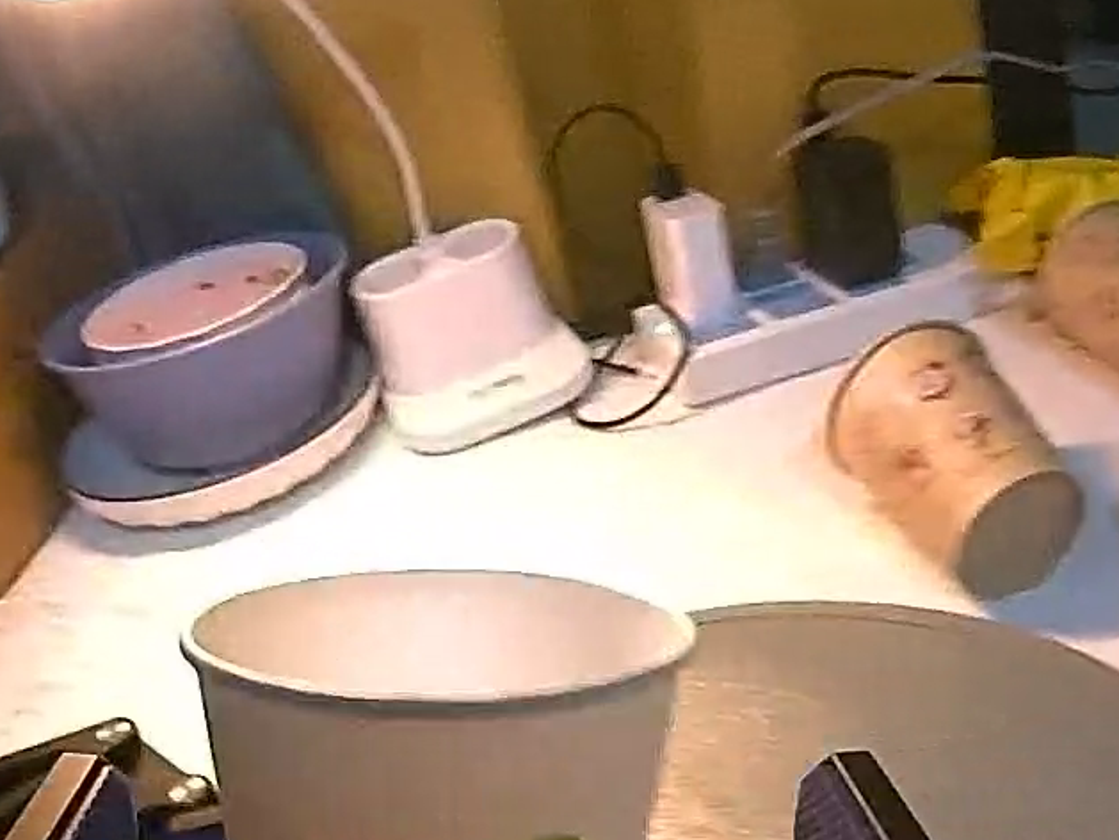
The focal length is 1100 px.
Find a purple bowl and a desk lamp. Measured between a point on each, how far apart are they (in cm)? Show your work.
Purple bowl: pixel (207, 404), depth ≈ 50.9 cm
Desk lamp: pixel (474, 347), depth ≈ 56.0 cm
Difference across the image ≈ 13.0 cm
Depth difference = 56.0 − 50.9 = 5.1 cm
Distance = √(difference across the image² + depth difference²) = √(13.0² + 5.1²) = 14.0 cm
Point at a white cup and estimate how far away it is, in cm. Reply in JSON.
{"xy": [434, 750], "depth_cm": 12.3}
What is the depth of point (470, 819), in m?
0.125
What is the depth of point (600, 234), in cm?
57.0
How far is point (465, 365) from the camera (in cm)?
56.2
